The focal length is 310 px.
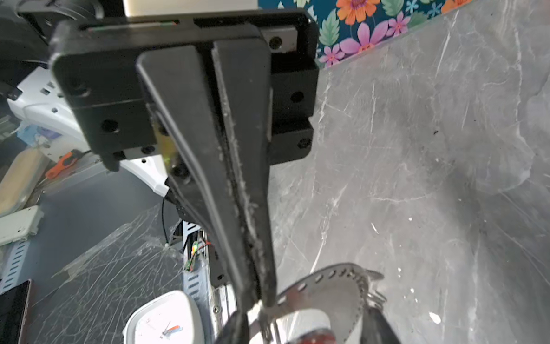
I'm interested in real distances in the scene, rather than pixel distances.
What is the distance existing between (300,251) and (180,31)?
397mm

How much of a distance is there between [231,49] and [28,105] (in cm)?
36.8

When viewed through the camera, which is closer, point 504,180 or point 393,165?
point 504,180

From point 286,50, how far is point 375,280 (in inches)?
13.64

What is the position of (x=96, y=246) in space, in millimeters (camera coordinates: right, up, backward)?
(-321, -123, -616)

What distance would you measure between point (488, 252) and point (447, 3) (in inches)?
23.23

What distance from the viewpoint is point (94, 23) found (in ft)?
0.382

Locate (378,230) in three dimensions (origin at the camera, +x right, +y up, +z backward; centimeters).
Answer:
(14.9, -7.6, -44.2)

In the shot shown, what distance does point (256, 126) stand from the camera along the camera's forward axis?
3.94 inches

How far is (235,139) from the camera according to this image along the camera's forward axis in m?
0.097

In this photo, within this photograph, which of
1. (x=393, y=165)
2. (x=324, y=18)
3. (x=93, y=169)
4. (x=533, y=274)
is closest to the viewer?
(x=533, y=274)

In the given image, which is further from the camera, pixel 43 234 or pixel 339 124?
pixel 43 234

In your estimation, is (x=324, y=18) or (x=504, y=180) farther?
(x=324, y=18)

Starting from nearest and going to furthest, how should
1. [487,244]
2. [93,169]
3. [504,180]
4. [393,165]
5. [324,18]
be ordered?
[487,244], [504,180], [393,165], [324,18], [93,169]

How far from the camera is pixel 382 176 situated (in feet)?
1.591

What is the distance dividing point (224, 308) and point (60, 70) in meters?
0.411

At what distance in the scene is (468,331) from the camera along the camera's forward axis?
1.137 feet

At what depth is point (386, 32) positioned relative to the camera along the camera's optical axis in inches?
28.21

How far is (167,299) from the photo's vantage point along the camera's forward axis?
1.506ft

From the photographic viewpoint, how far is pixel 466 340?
0.343 metres

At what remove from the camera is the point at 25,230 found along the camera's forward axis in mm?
675

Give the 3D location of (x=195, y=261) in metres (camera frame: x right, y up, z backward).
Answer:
(-0.121, -0.129, -0.517)

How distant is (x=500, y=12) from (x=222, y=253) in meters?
0.760
